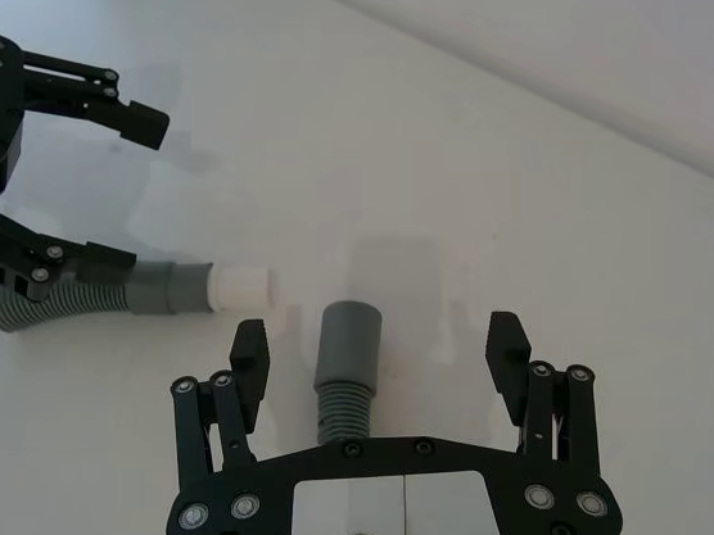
Give me the difference in range between the surface at (177, 153) and the surface at (239, 245), the first being farther.
(A) 4.0 centimetres (B) 2.6 centimetres (C) 1.7 centimetres
(A) 4.0 centimetres
Can you measure the surface at (457, 114) to the surface at (541, 204)?
(A) 13.6 centimetres (B) 7.9 centimetres
(B) 7.9 centimetres
Taking depth into account, what's the distance between the surface at (177, 153) and the surface at (102, 349)?
(A) 12.5 centimetres (B) 6.0 centimetres
(A) 12.5 centimetres
Could you figure out which of the surface at (457, 114) and the surface at (306, 312) is farther away?
(A) the surface at (457, 114) (B) the surface at (306, 312)
(A) the surface at (457, 114)
